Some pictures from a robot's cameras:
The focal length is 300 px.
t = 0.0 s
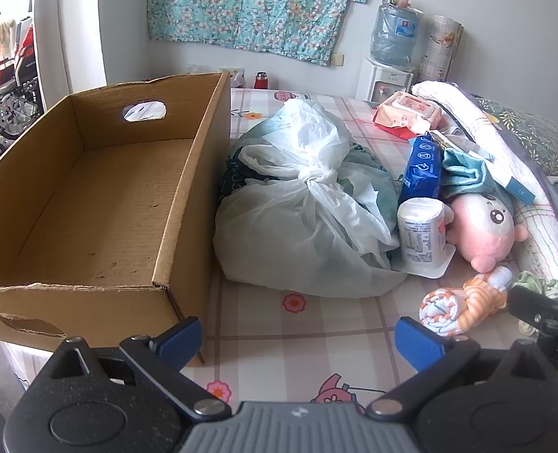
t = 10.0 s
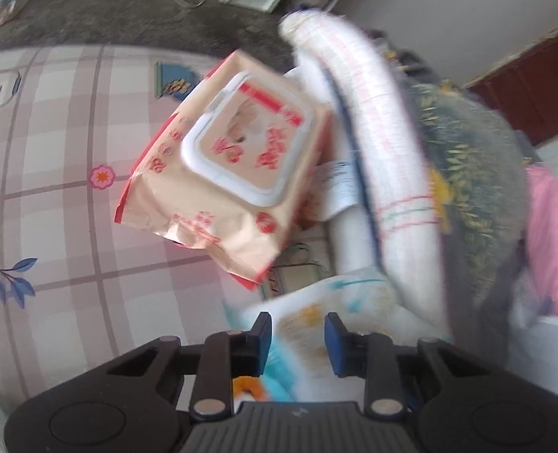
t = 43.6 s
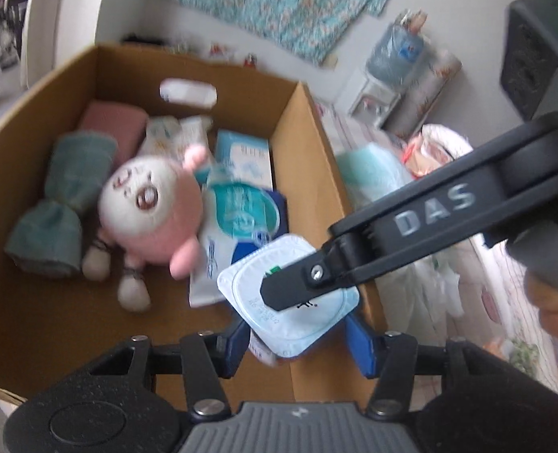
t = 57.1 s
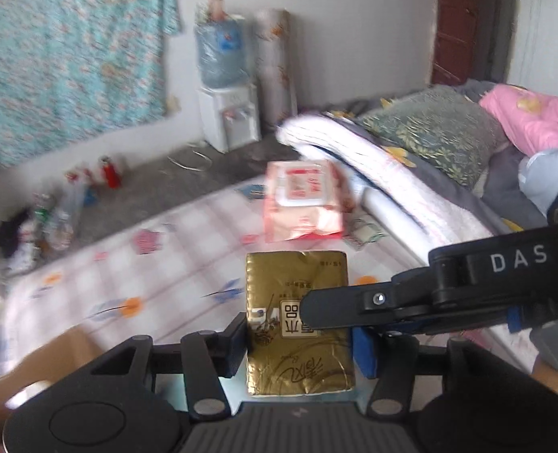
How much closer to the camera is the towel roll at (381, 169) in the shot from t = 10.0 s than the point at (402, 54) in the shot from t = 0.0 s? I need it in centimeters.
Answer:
123 centimeters
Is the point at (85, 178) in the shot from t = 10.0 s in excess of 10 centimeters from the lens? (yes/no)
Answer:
Yes
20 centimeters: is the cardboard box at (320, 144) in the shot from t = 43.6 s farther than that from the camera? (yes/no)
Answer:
Yes
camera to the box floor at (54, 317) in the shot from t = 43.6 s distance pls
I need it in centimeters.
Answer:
18 centimeters
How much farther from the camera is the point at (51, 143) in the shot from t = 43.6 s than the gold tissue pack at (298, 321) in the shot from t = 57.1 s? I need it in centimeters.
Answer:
12 centimeters
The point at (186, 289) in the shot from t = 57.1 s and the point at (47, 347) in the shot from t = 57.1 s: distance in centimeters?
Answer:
22 centimeters
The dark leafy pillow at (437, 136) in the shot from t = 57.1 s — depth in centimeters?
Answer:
51 centimeters
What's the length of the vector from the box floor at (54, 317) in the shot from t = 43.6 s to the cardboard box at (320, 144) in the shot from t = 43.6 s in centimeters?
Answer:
27 centimeters
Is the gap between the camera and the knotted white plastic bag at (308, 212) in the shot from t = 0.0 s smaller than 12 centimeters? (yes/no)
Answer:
No
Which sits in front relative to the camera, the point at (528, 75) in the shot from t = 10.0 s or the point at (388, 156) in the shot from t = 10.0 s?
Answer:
The point at (388, 156) in the shot from t = 10.0 s
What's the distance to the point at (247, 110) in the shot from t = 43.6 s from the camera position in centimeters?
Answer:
39 centimeters
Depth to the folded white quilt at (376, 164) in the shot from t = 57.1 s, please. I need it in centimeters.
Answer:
47 centimeters
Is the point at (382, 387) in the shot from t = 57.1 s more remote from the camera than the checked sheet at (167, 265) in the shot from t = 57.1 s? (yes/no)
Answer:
No
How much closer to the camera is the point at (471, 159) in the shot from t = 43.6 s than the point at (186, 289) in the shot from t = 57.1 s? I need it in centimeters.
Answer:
34 centimeters
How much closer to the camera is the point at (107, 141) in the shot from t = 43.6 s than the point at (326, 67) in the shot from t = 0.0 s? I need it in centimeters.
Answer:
151 centimeters
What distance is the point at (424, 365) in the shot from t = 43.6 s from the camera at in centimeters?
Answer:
8 centimeters
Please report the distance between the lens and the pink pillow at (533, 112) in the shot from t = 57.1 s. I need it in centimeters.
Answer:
49 centimeters
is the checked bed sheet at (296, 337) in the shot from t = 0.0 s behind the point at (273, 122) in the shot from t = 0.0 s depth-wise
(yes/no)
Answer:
No
